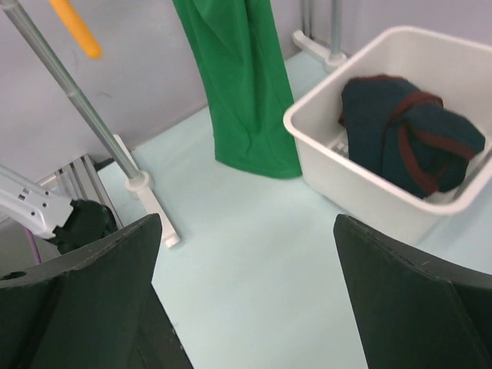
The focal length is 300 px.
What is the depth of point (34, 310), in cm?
6.3
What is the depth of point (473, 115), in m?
0.57
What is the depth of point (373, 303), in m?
0.10
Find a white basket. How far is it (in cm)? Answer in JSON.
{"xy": [450, 67], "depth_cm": 54.6}
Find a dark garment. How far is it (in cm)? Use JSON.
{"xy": [410, 141], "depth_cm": 48.2}
